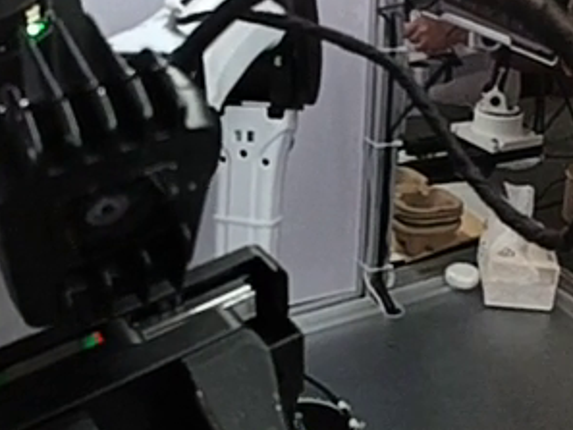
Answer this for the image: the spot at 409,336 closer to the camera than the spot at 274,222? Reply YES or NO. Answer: NO.
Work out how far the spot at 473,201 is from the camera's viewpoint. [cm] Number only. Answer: 108.8
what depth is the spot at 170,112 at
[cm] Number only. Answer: 8.8
